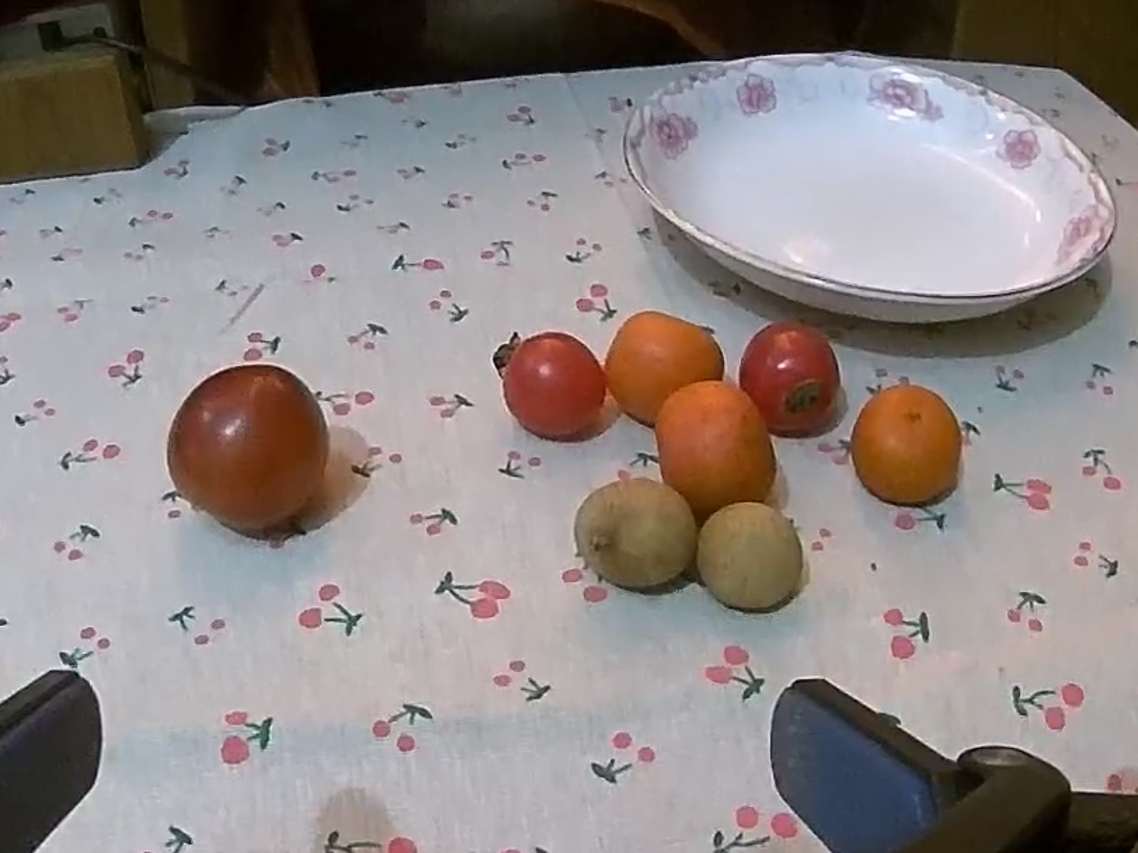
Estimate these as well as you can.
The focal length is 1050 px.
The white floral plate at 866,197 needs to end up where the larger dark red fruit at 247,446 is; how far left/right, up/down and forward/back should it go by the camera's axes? left by 215 mm, down by 96 mm, back by 112 mm
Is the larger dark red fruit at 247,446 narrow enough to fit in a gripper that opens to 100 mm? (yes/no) yes
